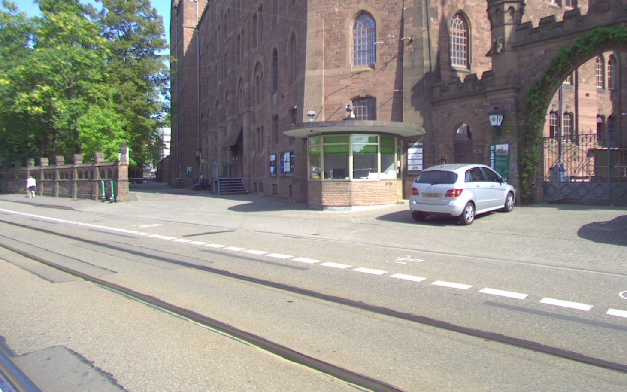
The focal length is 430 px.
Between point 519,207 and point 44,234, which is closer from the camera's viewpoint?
point 44,234

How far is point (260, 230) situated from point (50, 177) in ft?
90.2

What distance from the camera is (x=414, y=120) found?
17.7 m

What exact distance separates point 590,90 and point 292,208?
1763 centimetres

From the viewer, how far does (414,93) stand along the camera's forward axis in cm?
1774

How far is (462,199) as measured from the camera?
11.3 m

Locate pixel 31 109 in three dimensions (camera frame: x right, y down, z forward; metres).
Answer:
(-20.94, -6.33, 32.72)

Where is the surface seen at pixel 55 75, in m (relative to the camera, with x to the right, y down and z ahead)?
(-22.68, -10.35, 38.39)

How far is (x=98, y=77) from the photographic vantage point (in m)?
36.2

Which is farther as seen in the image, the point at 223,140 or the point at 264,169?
the point at 223,140

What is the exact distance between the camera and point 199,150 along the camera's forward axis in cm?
5164

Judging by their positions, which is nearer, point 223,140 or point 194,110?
point 223,140

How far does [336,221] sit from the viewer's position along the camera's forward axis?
13748mm

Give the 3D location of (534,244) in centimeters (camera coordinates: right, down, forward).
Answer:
(453, 95, 861)

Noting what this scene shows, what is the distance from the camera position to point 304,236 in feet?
36.5

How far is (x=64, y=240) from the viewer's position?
1110 cm

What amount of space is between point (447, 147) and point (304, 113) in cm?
660

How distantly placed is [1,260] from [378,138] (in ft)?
38.2

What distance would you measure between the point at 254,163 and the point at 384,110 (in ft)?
44.9

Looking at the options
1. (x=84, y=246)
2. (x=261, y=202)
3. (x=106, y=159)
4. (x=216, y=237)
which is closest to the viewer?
(x=84, y=246)

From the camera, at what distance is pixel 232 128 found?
34.8 m

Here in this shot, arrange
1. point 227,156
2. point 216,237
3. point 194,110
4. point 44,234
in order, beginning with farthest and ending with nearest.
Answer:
point 194,110
point 227,156
point 44,234
point 216,237

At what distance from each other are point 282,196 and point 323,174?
17.3 ft
